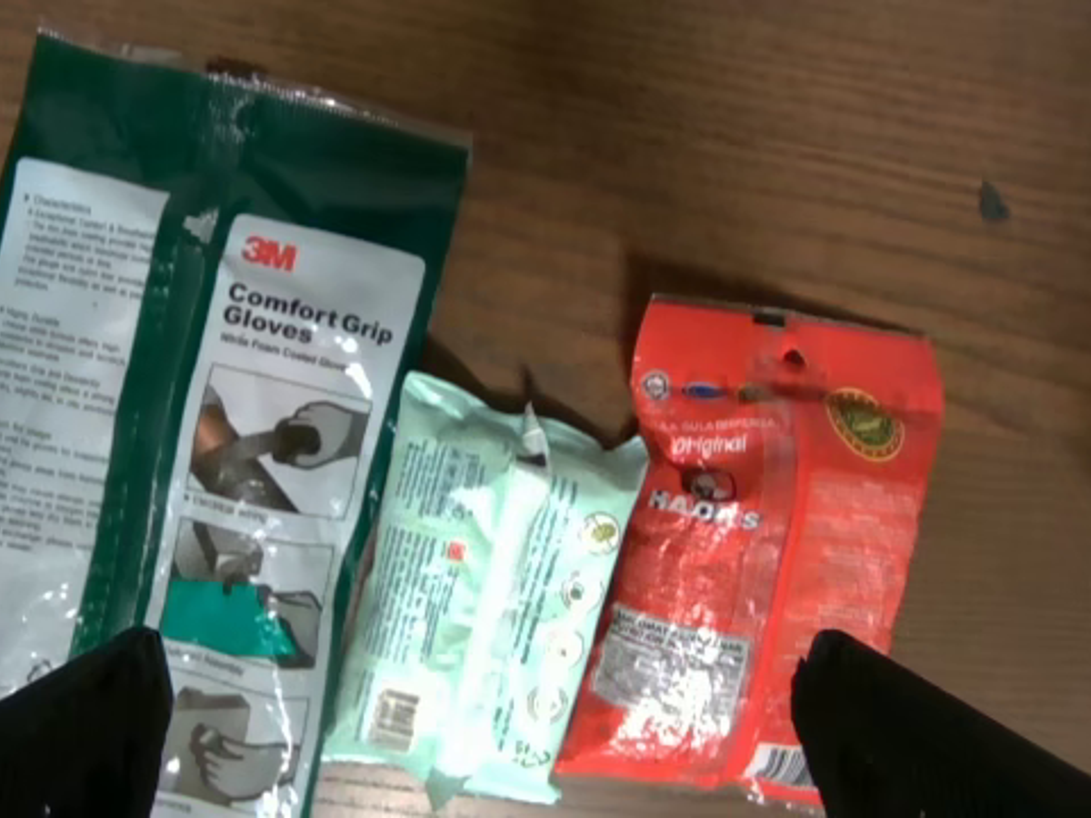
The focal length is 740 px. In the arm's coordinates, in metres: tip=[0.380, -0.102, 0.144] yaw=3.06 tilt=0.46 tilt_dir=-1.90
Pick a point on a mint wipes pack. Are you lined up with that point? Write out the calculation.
Mint wipes pack: at (510, 496)
Where the gripper would land: (423, 517)
Error right in the image ≈ 0.027 m
Error up in the image ≈ 0.006 m
Image right, in the arm's axes = (cos(yaw), sin(yaw)) = (cos(3.06), sin(3.06)) = (-0.997, 0.082)
Image up, in the arm's axes = (-sin(yaw), cos(yaw)) = (-0.082, -0.997)
Move = error right × image right + error up × image up = 0.027 × (-0.997, 0.082) + 0.006 × (-0.082, -0.997) = (-0.027, -0.004) m
New position = tip + move = (0.380, -0.102) + (-0.027, -0.004) = (0.353, -0.106) m
Length of the move = √((-0.027)² + (-0.004)²) = 0.027 m
Lined up (within 0.02 m)? 0.027 ≥ 0.02, so no
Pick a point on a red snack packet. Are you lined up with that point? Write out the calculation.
Red snack packet: at (787, 401)
Where the gripper would land: (423, 517)
Error right in the image ≈ 0.114 m
Error up in the image ≈ 0.035 m
Image right, in the arm's axes = (cos(yaw), sin(yaw)) = (cos(3.06), sin(3.06)) = (-0.997, 0.082)
Image up, in the arm's axes = (-sin(yaw), cos(yaw)) = (-0.082, -0.997)
Move = error right × image right + error up × image up = 0.114 × (-0.997, 0.082) + 0.035 × (-0.082, -0.997) = (-0.117, -0.026) m
New position = tip + move = (0.380, -0.102) + (-0.117, -0.026) = (0.263, -0.128) m
Length of the move = √((-0.117)² + (-0.026)²) = 0.120 m
Lined up (within 0.02 m)? 0.120 ≥ 0.02, so no
